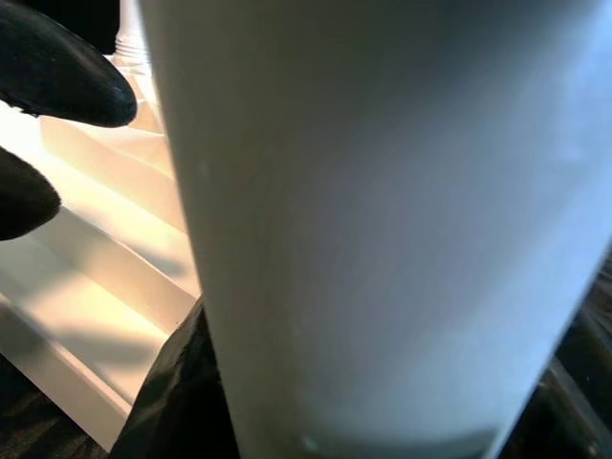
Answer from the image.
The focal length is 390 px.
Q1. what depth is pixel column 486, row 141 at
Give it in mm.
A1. Looks like 45mm.

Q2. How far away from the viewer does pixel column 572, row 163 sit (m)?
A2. Its depth is about 0.046m.

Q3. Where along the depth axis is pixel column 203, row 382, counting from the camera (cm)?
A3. Maybe 6.1cm.

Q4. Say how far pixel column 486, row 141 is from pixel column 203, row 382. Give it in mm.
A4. About 54mm, straight-line.

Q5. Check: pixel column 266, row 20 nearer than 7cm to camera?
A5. Yes.

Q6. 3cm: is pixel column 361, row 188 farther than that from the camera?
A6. Yes.

